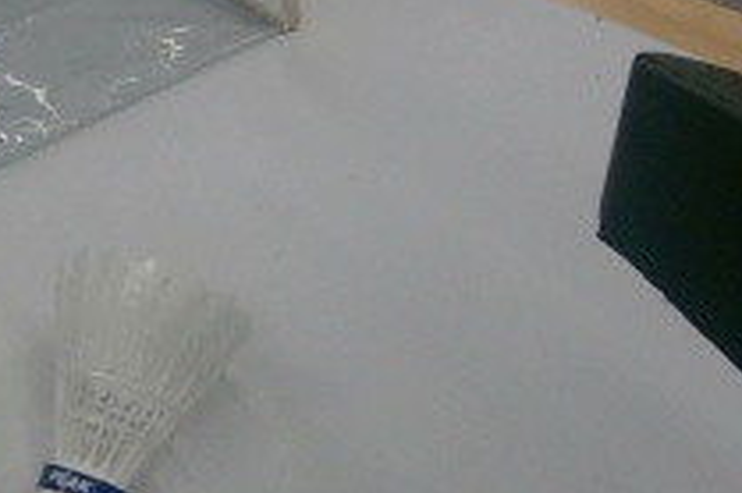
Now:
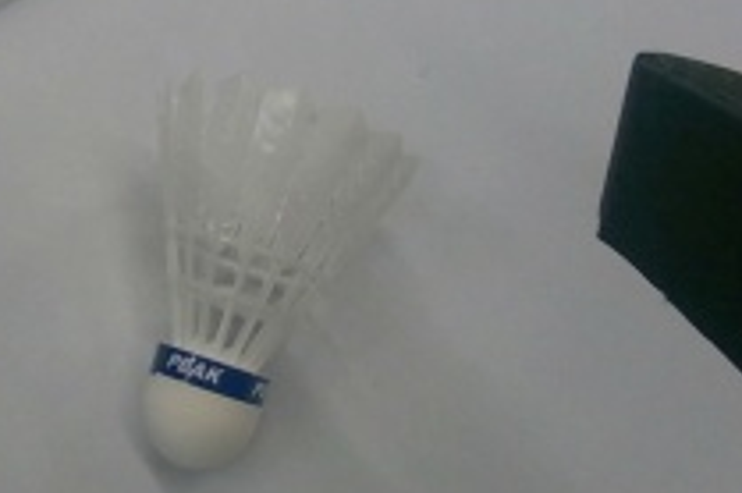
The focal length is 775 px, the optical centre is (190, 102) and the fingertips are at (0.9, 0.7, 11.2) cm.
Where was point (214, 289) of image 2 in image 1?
[89, 417]
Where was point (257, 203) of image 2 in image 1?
[123, 347]
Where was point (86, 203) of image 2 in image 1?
out of view
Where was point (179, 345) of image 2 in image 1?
[59, 463]
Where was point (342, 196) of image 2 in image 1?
[189, 342]
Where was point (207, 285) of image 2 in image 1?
[84, 414]
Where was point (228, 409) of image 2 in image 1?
out of view
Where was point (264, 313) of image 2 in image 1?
[127, 436]
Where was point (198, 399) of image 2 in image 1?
out of view
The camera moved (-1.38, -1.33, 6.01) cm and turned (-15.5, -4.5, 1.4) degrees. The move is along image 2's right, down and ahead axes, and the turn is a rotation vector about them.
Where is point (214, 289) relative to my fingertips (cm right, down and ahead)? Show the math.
Match in image 1: (89, 417)
Lens distortion: small
Without the rotation = (89, 417) rotated by (15.5, 4.5, -1.4) degrees = (160, 192)
Parallax in y = 192 - 289 = -97 px
Pixels from centre = 192 - 102 = 90 px
Depth = (focal length * move down - pixels from centre * move ahead) / parallax = (775 * (-1.33) - 90 * 6.01) / (-97) = (-1030.75 - 540.9) / (-97) = -1571.65 / (-97) = 16.2 cm
Right of the camera = (x - centre x) * depth / focal length = (214 - 190) * 16.2 / 775 = 0.5 cm
Down from the camera = (y - centre y) * depth / focal length = (289 - 102) * 16.2 / 775 = 3.9 cm
Offset = (right, down, depth) - fingertips = (0.5, 3.9, 16.2) - (0.9, 0.7, 11.2) = (-0.4, 3.2, 5.0) cm
If I closed now, would that point be between the fingertips? no
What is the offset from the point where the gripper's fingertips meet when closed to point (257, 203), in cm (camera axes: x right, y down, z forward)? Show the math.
Match in image 1: (123, 347)
Lens distortion: small
Without the rotation = (123, 347) rotated by (15.5, 4.5, -1.4) degrees = (189, 130)
Parallax in y = 130 - 203 = -73 px
Pixels from centre = 130 - 102 = 28 px
Depth = (focal length * move down - pixels from centre * move ahead) / parallax = (775 * (-1.33) - 28 * 6.01) / (-73) = (-1030.75 - 168.28) / (-73) = -1199.03 / (-73) = 16.4 cm
Right of the camera = (x - centre x) * depth / focal length = (257 - 190) * 16.4 / 775 = 1.4 cm
Down from the camera = (y - centre y) * depth / focal length = (203 - 102) * 16.4 / 775 = 2.1 cm
Offset = (right, down, depth) - fingertips = (1.4, 2.1, 16.4) - (0.9, 0.7, 11.2) = (0.5, 1.4, 5.2) cm
If I closed now, would that point be between the fingertips? no
